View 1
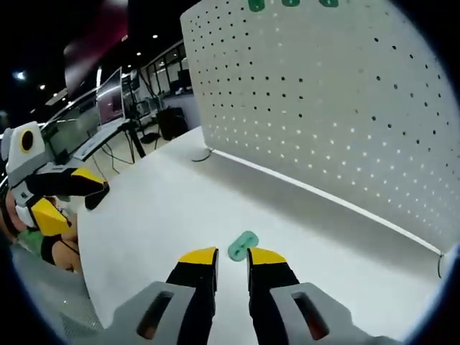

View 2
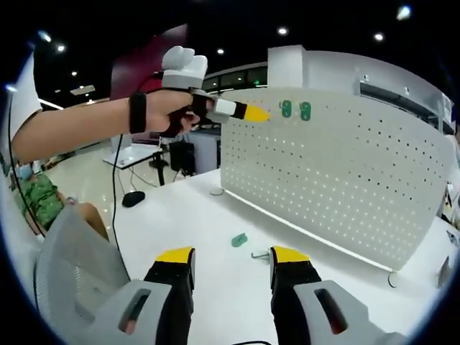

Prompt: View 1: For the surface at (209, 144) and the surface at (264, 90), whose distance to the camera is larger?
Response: surface at (209, 144)

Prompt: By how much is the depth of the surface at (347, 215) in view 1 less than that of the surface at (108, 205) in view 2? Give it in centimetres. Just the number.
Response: 142.2

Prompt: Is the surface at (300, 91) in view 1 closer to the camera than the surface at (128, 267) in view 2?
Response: Yes

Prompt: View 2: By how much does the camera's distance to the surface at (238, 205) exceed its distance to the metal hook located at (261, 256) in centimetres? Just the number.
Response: 20.3

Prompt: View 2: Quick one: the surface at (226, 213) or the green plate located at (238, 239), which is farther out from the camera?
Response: surface at (226, 213)

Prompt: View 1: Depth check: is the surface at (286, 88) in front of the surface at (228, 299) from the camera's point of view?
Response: No

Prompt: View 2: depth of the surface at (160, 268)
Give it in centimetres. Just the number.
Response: 7.2

